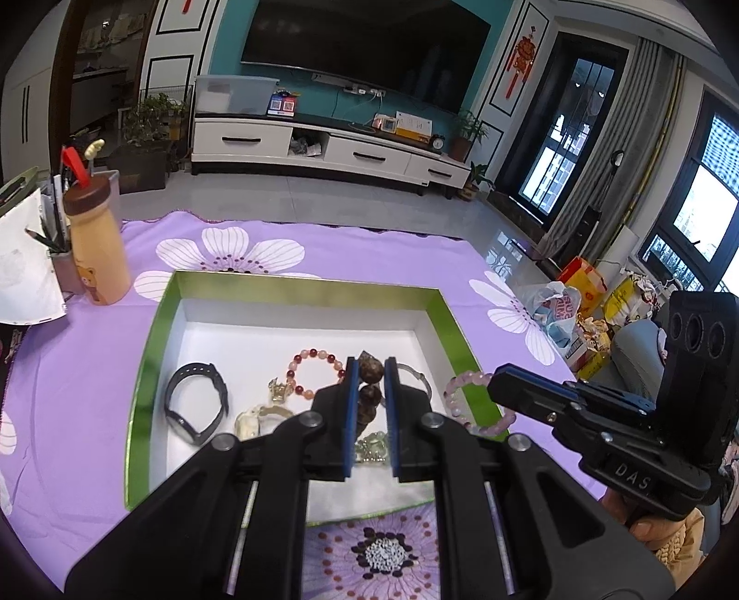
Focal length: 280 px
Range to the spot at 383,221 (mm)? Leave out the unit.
1598
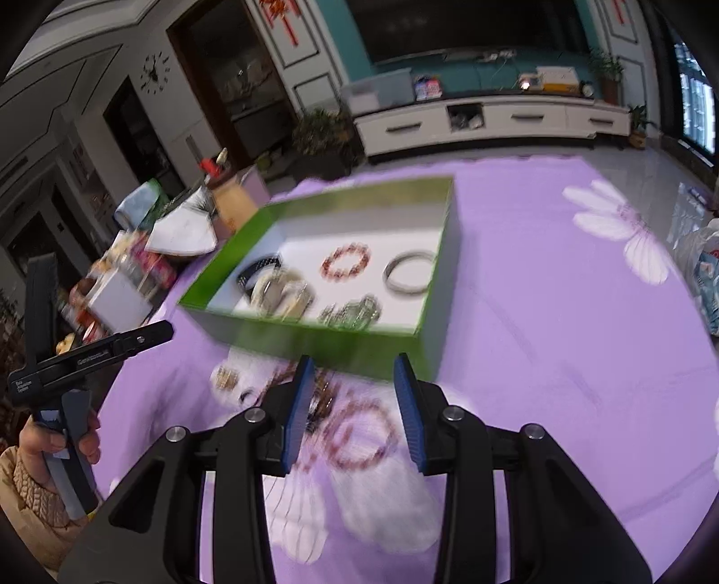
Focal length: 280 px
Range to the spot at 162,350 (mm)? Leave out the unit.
343
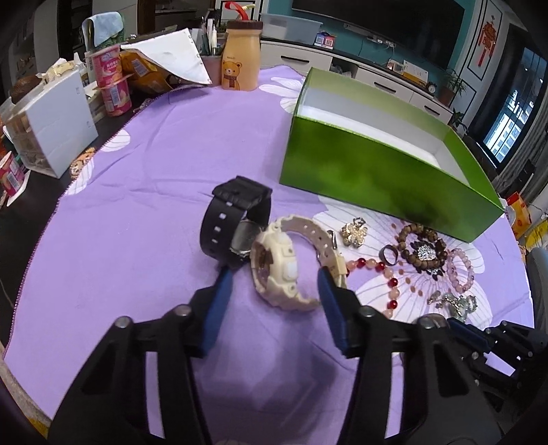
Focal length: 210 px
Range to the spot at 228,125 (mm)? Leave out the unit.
248
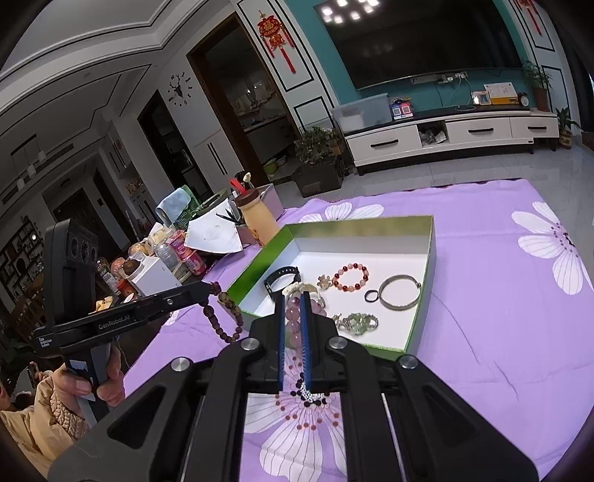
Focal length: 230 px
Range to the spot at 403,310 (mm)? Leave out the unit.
260
